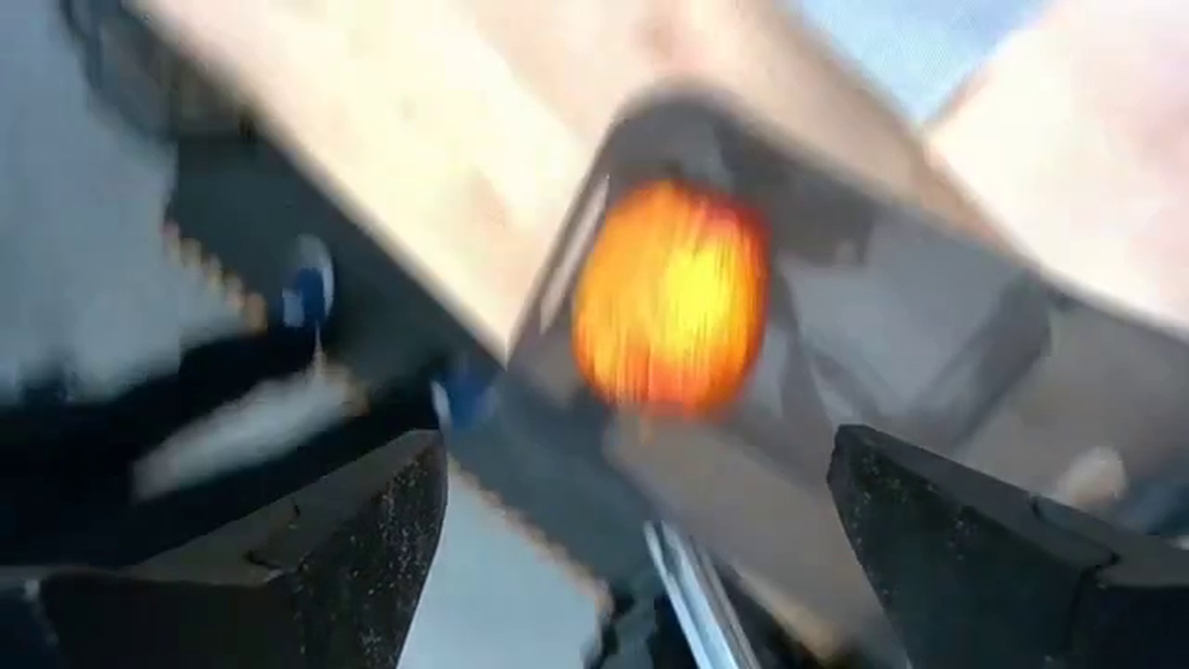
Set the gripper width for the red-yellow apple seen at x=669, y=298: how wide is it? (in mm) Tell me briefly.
Best guess: 71 mm.
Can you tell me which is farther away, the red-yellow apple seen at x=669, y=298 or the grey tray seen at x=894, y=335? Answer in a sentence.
The grey tray is further.
